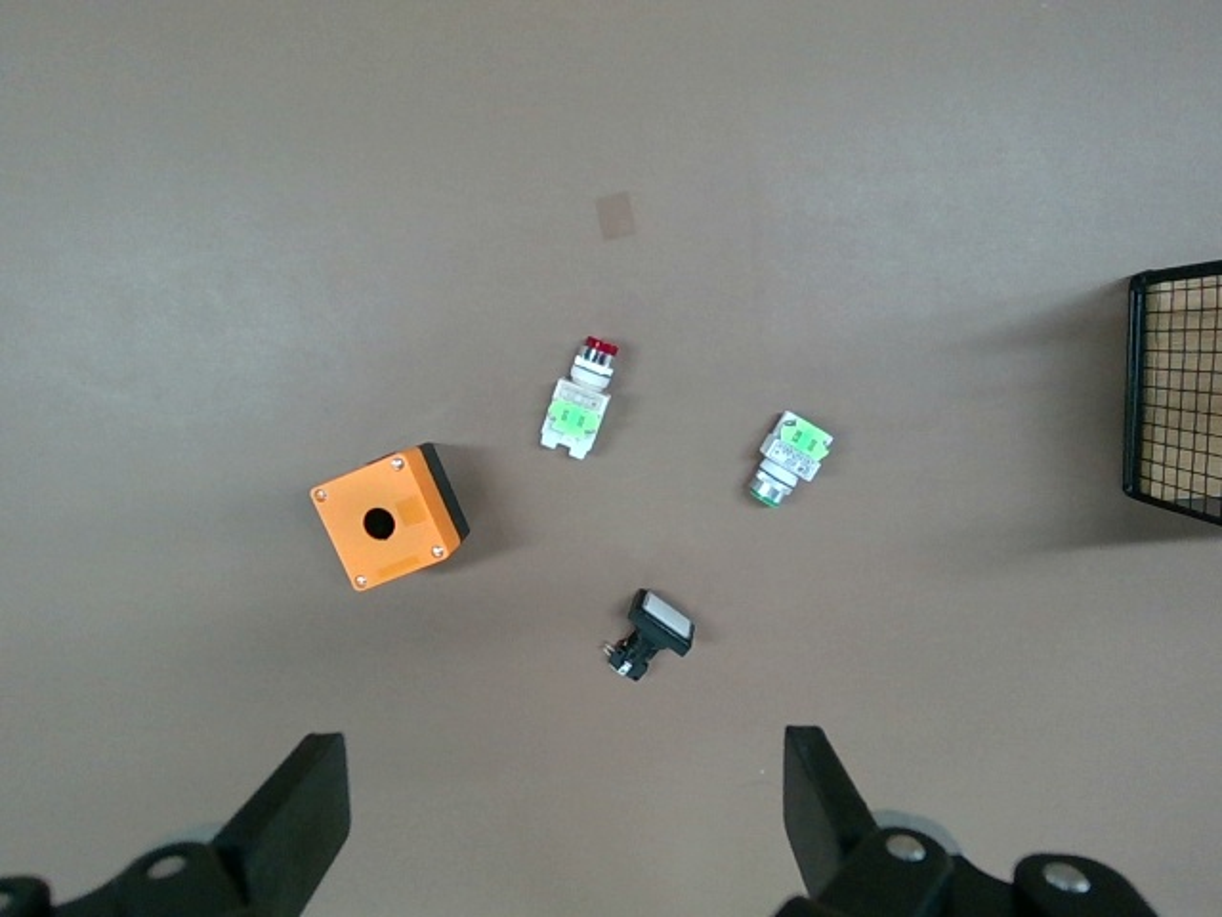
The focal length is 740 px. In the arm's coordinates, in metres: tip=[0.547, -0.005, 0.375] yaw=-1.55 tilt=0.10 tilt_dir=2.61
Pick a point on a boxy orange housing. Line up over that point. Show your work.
Boxy orange housing: at (392, 514)
Going straight down, the gripper lands at: (631, 461)
Offset right in the picture: about -0.157 m
Offset up in the picture: about -0.023 m
Picture right, in the arm's axes = (cos(yaw), sin(yaw)) = (cos(-1.55), sin(-1.55)) = (0.021, -1.000)
Picture up, in the arm's axes = (-sin(yaw), cos(yaw)) = (1.000, 0.021)
Move = offset right * picture right + offset up * picture up = -0.157 * (0.021, -1.000) + (-0.023) * (1.000, 0.021) = (-0.026, 0.157) m
Goal = tip + move = (0.547, -0.005) + (-0.026, 0.157) = (0.521, 0.152) m
Length of the move = sqrt((-0.026)^2 + 0.157^2) = 0.159 m
Lined up already (within 0.02 m)? 0.159 >= 0.02, so no
